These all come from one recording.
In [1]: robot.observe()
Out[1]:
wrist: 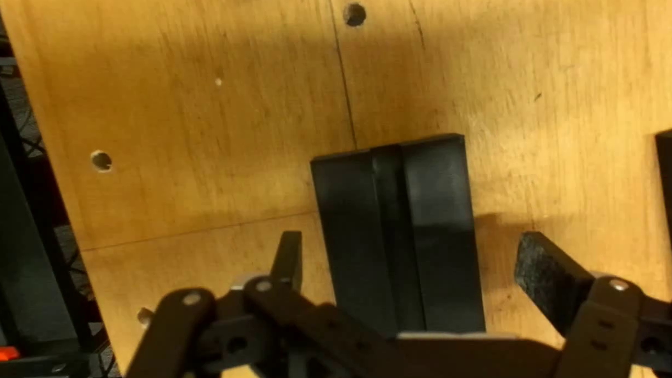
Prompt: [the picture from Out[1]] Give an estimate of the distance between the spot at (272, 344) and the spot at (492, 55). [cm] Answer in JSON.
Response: {"value_cm": 14.0}

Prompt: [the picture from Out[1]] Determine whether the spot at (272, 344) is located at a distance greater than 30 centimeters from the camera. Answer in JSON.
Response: {"value": false}

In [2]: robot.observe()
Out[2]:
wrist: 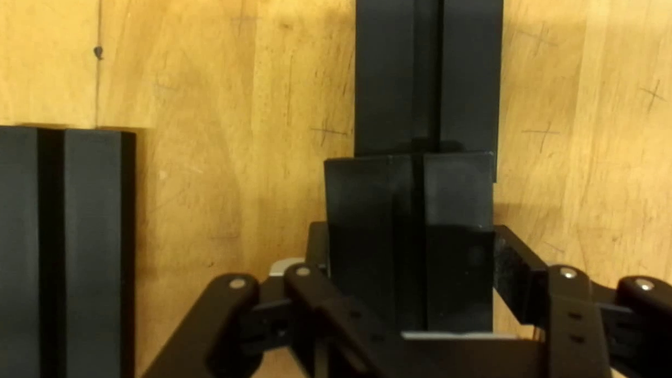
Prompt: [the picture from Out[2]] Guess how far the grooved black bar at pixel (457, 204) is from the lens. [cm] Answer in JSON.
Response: {"value_cm": 15.2}

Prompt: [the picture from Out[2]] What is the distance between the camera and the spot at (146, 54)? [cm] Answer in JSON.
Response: {"value_cm": 19.4}

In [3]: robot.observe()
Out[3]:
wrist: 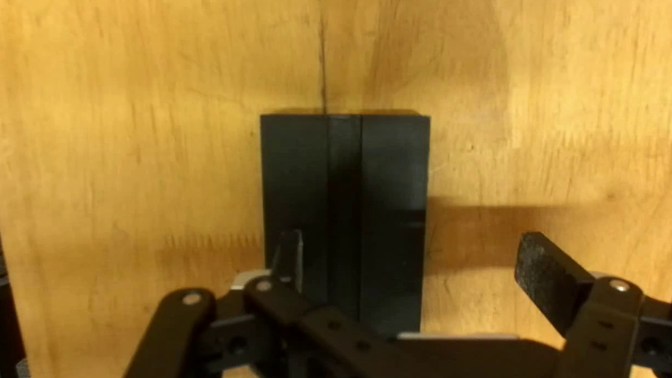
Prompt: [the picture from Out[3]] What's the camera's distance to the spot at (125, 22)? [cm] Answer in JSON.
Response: {"value_cm": 15.7}

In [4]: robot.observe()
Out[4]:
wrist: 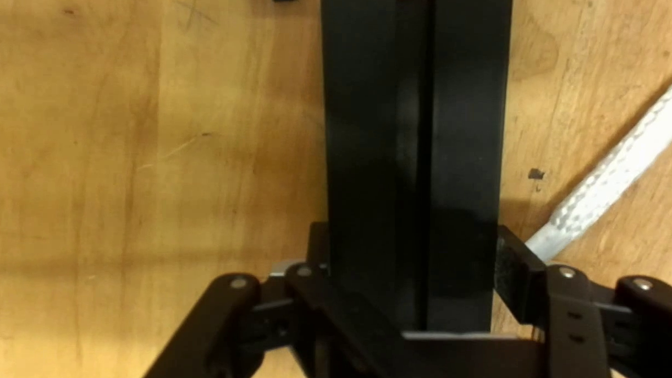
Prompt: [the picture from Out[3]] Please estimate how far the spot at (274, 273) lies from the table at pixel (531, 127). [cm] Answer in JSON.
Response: {"value_cm": 12.0}

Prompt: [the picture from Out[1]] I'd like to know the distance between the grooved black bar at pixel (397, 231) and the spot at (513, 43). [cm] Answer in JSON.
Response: {"value_cm": 9.0}

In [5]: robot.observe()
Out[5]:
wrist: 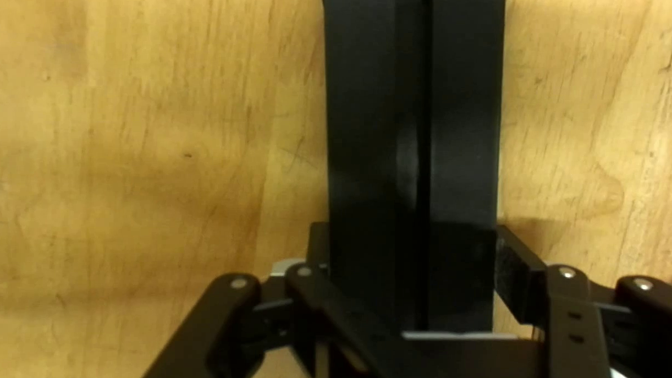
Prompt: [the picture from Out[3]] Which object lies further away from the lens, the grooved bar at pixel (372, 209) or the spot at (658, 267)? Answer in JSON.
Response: {"value": "spot at (658, 267)"}

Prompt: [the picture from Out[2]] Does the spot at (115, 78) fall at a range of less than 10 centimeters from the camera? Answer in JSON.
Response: {"value": false}

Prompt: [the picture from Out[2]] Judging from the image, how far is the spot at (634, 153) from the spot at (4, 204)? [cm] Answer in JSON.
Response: {"value_cm": 29.5}

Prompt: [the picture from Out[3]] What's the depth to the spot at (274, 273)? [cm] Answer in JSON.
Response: {"value_cm": 11.9}

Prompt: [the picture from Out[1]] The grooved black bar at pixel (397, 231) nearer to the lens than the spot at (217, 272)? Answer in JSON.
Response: {"value": true}

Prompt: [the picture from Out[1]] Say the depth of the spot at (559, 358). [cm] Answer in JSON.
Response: {"value_cm": 7.7}

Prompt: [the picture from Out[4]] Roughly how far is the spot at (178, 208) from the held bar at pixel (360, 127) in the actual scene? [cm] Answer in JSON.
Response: {"value_cm": 8.3}

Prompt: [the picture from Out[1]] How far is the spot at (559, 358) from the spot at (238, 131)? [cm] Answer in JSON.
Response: {"value_cm": 14.8}

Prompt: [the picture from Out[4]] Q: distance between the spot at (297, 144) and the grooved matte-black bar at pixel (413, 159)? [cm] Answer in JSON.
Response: {"value_cm": 4.5}

